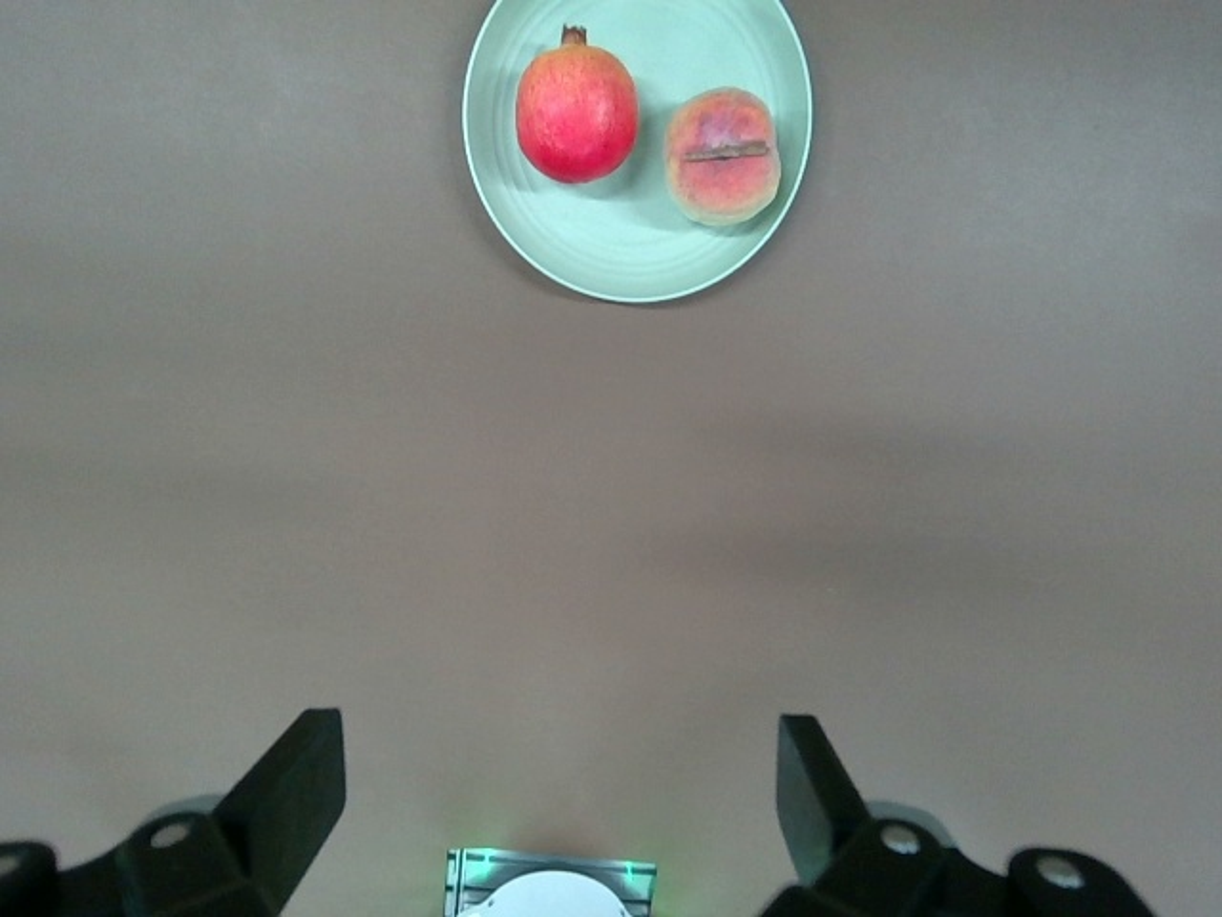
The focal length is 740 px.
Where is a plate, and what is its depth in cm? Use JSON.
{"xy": [613, 237], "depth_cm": 51.5}
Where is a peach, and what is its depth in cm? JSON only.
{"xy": [722, 161], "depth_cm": 44.4}
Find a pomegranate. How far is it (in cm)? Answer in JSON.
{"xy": [579, 115], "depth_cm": 43.4}
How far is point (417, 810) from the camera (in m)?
0.663
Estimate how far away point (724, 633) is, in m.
0.613
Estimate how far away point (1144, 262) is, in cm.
53.0
